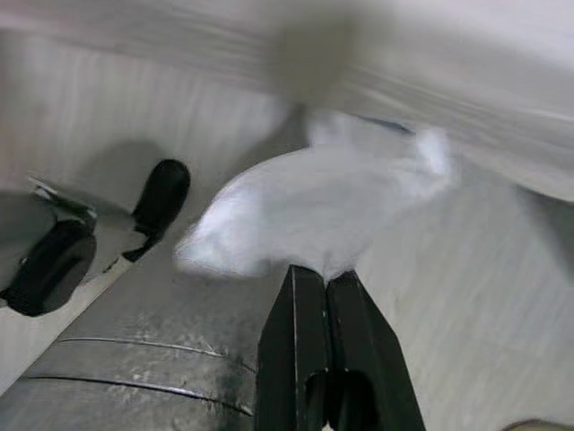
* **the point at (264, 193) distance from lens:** 11 cm.
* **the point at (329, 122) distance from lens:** 59 cm.
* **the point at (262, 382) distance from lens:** 7 cm.
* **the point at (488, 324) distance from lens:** 70 cm.
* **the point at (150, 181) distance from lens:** 62 cm.
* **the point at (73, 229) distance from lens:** 31 cm.
